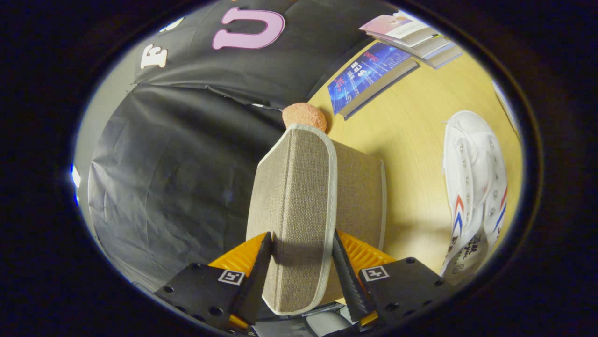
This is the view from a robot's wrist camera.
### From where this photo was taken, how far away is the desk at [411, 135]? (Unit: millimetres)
197 millimetres

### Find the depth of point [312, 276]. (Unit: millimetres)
108 millimetres

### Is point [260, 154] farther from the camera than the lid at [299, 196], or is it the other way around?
point [260, 154]

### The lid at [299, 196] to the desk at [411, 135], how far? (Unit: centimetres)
21.5 centimetres

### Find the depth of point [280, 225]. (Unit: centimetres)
12.0 centimetres

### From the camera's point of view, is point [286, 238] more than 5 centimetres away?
yes

